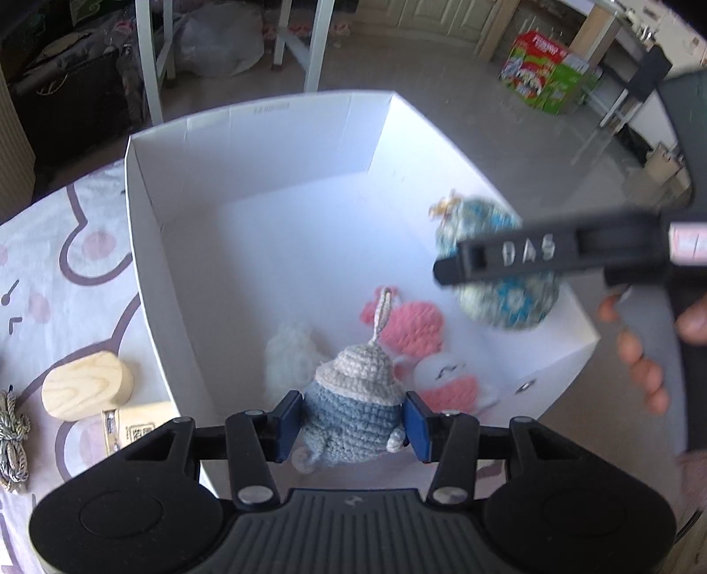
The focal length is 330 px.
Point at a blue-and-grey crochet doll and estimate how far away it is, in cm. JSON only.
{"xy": [354, 406], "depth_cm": 13.0}
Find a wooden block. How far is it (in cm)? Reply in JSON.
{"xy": [89, 384], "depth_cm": 19.5}
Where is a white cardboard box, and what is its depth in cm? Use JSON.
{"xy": [186, 146], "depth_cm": 22.6}
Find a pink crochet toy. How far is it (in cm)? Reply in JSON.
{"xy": [413, 327], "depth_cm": 25.3}
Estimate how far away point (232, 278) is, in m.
0.281
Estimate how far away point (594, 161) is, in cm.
103.1
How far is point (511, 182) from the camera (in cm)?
73.6
